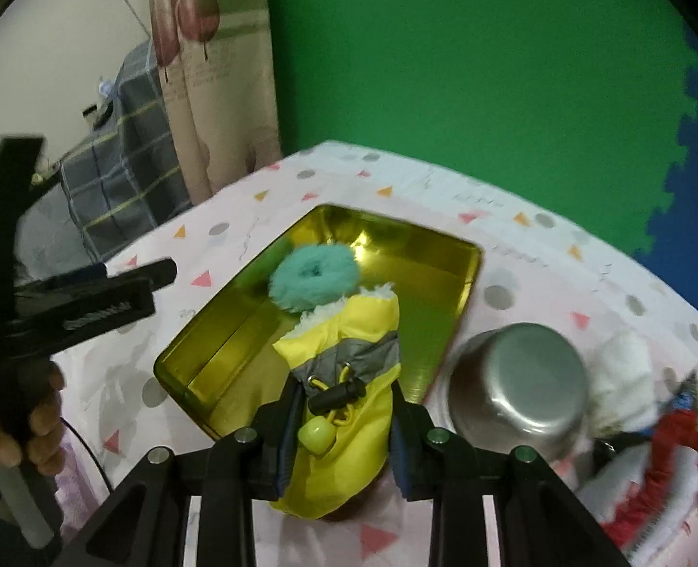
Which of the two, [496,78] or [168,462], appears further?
[496,78]

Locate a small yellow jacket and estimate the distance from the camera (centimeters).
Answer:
(346, 368), 9.1 centimeters

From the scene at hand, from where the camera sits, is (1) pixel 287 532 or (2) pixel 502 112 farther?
(2) pixel 502 112

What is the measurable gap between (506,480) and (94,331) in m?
0.168

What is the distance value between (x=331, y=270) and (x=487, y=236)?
0.642 feet

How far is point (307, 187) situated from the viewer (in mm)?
438

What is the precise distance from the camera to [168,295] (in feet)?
0.971

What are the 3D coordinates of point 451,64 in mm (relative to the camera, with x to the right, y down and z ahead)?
(155, -332, 333)

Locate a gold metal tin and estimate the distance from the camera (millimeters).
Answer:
[231,347], 241 millimeters

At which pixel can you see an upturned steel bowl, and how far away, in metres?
[521, 383], 0.157 metres

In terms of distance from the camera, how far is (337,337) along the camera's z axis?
0.098 m

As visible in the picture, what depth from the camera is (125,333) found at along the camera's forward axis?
262mm

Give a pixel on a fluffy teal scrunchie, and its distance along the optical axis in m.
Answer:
[314, 274], 0.267 m

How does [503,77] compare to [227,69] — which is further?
[227,69]

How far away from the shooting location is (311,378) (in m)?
0.094

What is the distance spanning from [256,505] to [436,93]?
0.549 m

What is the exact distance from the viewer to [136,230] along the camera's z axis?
0.645 metres

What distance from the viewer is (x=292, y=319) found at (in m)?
0.259

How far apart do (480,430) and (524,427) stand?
31 mm

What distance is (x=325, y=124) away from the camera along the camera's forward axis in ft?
1.934

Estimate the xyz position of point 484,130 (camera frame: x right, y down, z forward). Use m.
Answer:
(0.204, -0.234, 0.366)
